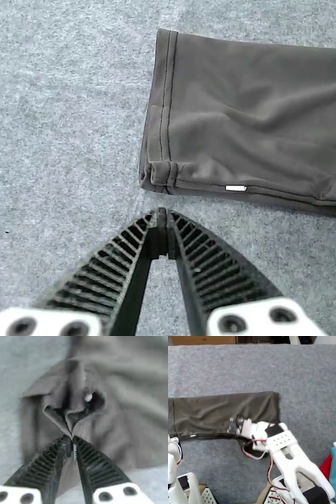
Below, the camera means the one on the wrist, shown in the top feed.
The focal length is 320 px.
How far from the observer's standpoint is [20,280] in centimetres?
26.6

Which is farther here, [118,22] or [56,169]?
[118,22]

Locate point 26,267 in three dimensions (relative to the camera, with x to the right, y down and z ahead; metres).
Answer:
(-0.117, 0.081, 0.268)

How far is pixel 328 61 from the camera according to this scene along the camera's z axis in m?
0.274

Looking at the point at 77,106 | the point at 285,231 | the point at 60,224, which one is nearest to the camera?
the point at 285,231

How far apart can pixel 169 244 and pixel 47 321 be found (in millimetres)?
55

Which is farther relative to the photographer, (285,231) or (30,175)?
(30,175)

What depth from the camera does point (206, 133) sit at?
0.274 metres

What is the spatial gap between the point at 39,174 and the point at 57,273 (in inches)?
3.47

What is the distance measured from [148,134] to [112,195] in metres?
0.061

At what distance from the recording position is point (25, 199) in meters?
0.285

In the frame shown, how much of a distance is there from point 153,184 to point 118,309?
0.592ft

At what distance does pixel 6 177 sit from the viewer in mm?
293

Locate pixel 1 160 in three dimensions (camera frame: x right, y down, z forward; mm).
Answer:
(-153, -7, 299)

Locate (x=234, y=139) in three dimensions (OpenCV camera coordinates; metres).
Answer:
(0.056, -0.025, 0.269)

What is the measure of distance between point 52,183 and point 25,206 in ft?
0.099

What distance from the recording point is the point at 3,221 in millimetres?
282

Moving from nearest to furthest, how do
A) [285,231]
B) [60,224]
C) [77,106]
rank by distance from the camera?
[285,231]
[60,224]
[77,106]

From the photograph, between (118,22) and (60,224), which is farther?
(118,22)

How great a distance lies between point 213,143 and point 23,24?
0.791 ft

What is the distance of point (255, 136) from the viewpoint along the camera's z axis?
0.267 m

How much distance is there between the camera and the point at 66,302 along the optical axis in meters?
0.086

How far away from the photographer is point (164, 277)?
0.248m
